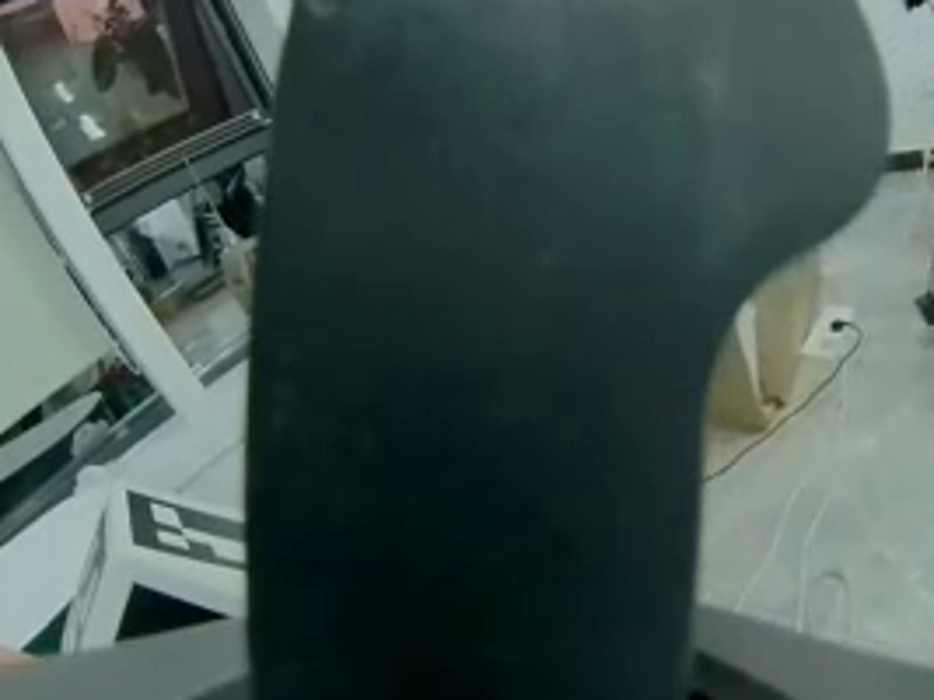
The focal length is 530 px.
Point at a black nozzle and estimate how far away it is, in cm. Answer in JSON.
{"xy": [498, 323], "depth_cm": 5.4}
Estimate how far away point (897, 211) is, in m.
1.601
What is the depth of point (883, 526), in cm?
79.1
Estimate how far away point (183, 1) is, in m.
1.492
